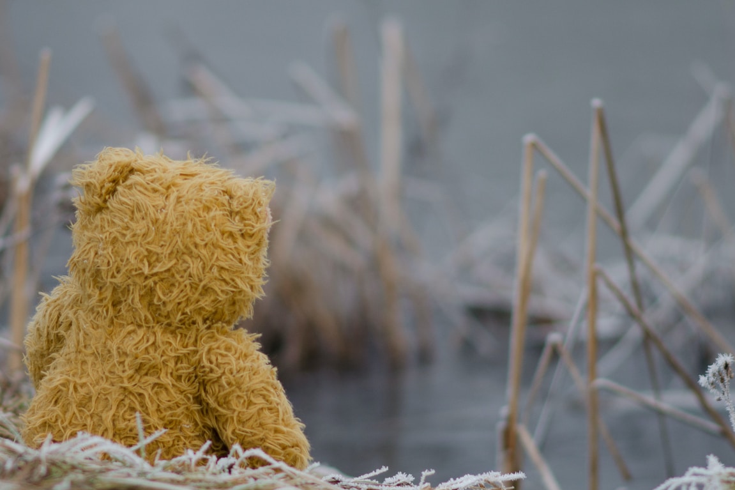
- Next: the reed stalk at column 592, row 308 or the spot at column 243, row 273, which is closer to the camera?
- the spot at column 243, row 273
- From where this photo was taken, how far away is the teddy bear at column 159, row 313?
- roughly 0.812 m
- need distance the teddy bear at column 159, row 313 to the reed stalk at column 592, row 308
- roughly 0.423 m
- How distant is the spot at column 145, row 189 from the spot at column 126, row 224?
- roughly 0.026 m
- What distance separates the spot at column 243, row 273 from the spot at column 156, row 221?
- roughly 0.068 m
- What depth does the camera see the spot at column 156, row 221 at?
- roughly 0.791 m
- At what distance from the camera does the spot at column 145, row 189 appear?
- roughly 0.797 m
